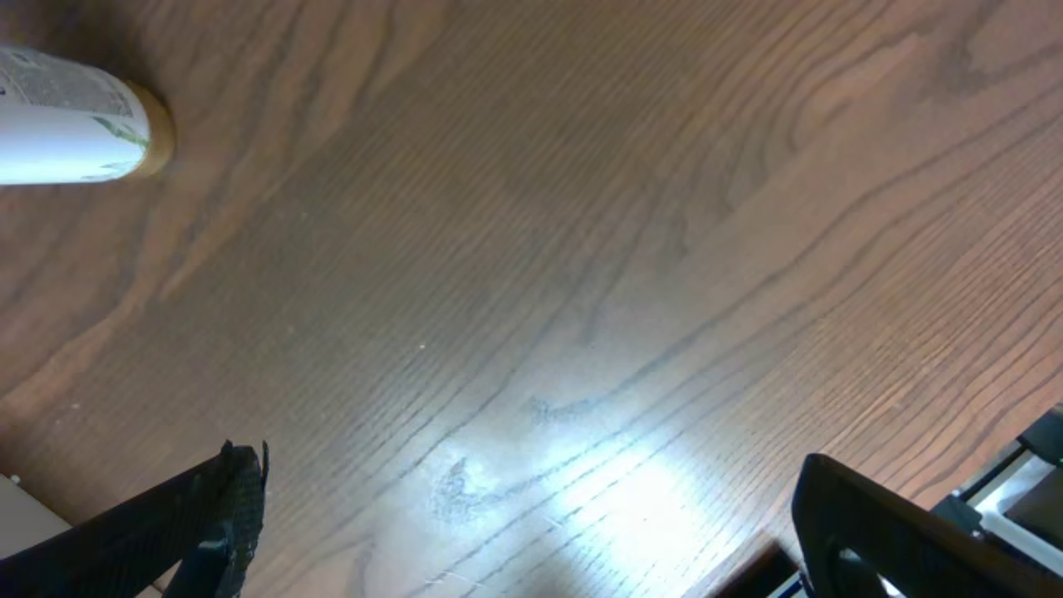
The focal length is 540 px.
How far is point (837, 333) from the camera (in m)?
0.339
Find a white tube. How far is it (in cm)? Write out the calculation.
Position in the image: (87, 133)
Edge pixels: (86, 67), (86, 181)
Size in pixels = 181 - 67 = 114 px
Actual size ~ 4.5 cm
Distance from the camera = focal length * actual size / size in pixels = 540 * 4.5 / 114 = 21.3 cm
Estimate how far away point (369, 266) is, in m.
0.293
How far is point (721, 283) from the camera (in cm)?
32.2
